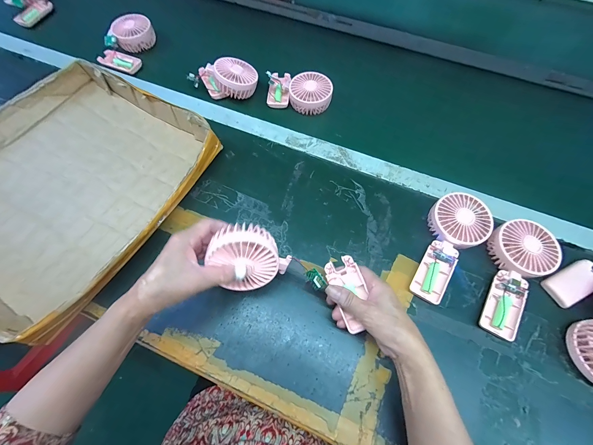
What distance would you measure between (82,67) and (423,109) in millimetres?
828

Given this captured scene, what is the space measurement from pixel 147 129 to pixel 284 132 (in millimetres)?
273

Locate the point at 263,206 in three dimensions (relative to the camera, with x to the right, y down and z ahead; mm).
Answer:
(-58, -28, 466)

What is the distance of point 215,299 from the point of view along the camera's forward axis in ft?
1.307

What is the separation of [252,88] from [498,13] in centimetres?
87.5

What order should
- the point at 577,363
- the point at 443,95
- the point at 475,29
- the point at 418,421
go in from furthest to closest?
the point at 475,29, the point at 443,95, the point at 577,363, the point at 418,421

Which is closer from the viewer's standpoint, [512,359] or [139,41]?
[512,359]

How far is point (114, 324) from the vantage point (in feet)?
0.891

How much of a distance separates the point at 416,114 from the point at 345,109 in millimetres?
207

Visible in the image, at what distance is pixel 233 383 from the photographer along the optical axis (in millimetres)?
350

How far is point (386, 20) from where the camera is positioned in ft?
3.359

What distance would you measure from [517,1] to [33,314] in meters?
1.366

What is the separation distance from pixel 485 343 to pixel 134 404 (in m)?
1.176

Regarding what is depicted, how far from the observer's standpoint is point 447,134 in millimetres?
756

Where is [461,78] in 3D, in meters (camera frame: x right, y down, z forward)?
(0.441, -0.383, 0.711)

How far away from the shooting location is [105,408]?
38.52 inches

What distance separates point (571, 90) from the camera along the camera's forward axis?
2.018 ft

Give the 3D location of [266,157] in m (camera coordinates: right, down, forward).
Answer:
(-0.057, -0.124, 0.513)

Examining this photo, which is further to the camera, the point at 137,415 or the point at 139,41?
the point at 137,415

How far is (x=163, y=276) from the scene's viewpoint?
11.11 inches

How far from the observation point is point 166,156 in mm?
507

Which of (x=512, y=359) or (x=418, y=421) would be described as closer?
(x=418, y=421)

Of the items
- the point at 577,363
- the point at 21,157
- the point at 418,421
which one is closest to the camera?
the point at 418,421
